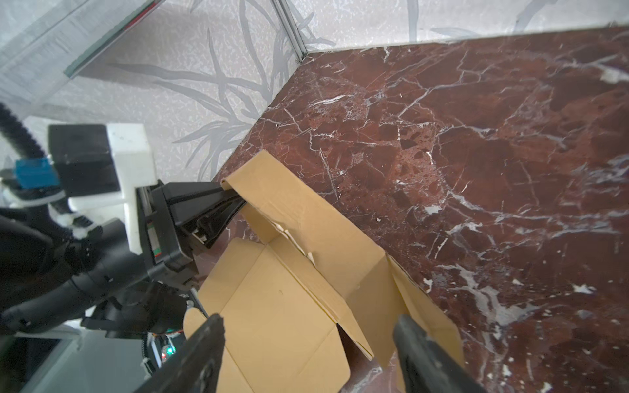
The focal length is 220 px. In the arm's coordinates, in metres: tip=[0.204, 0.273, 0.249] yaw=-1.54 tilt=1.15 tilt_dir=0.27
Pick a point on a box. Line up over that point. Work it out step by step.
Box: at (344, 285)
Where the gripper would land: (398, 350)
Gap right in the image ≈ 0.002 m
Gap up in the image ≈ 0.027 m
Image right, in the arm's axes = (cos(yaw), sin(yaw)) = (cos(-1.54), sin(-1.54)) = (0.031, -1.000)
Image up, in the arm's axes = (-sin(yaw), cos(yaw)) = (1.000, 0.031)
Move = gap right × image right + gap up × image up = 0.002 × (0.031, -1.000) + 0.027 × (1.000, 0.031) = (0.027, -0.001) m
Target = tip + move = (0.204, 0.273) + (0.027, -0.001) = (0.231, 0.272) m
Distance to move = √(0.027² + (-0.001)²) = 0.027 m
Lined up already (within 0.02 m)? 0.027 ≥ 0.02, so no
